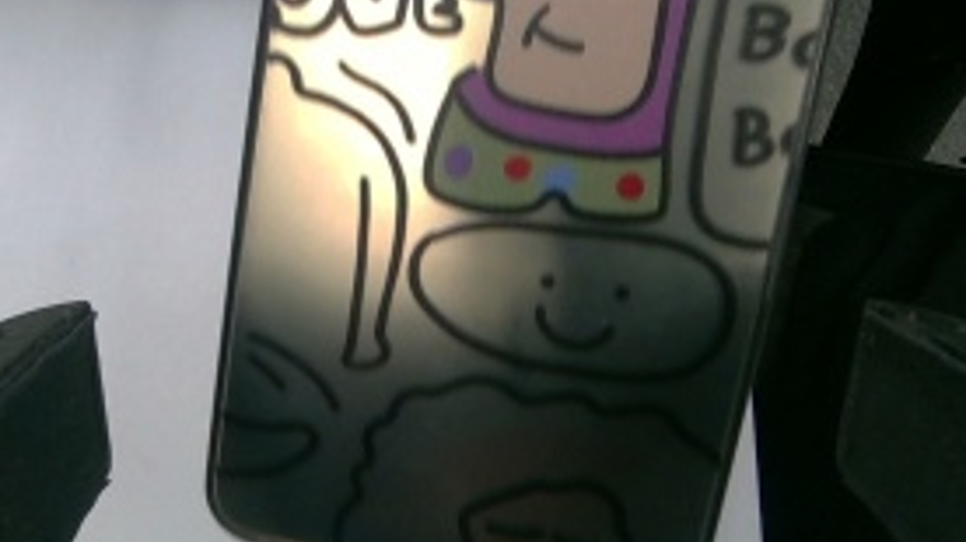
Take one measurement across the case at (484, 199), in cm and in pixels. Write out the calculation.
Actual size ≈ 7.7 cm
Edge pixels: (246, 160), (778, 249)
Apparent size = √((778 - 246)² + (249 - 160)²) = 539 px
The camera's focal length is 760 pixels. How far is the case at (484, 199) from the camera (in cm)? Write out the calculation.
Distance from the camera = focal length × actual size / apparent size = 760 × 7.7 / 539 = 10.9 cm
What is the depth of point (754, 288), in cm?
10.6
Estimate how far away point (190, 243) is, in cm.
22.7
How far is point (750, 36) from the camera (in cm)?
10.3
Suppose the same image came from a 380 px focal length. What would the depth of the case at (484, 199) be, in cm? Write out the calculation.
Distance from the camera = focal length × actual size / apparent size = 380 × 7.7 / 539 = 5.4 cm
